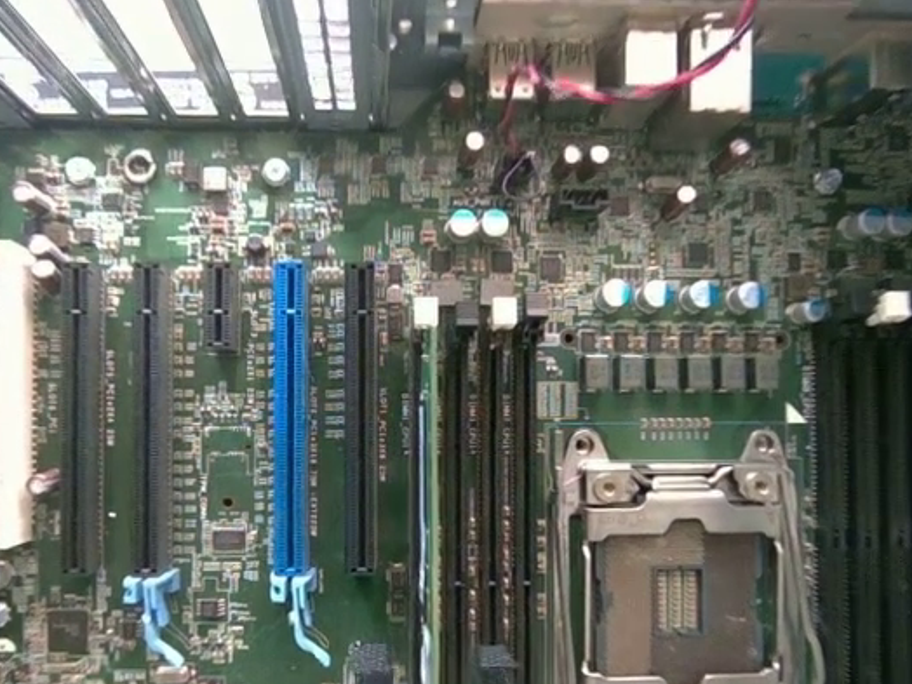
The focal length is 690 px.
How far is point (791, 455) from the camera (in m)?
0.21
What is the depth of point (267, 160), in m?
0.21
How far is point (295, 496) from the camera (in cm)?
19.8
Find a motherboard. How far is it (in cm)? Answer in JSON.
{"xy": [234, 456], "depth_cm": 20.7}
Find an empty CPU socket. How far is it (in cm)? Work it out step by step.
Location: (677, 589)
Edges: (554, 589), (801, 592)
Size in pixels = sqrt((801 - 554)^2 + (592 - 589)^2) = 247 px
Physical size ≈ 7.8 cm
Depth = focal length * physical size / size in pixels = 690 * 7.8 / 247 = 21.8 cm
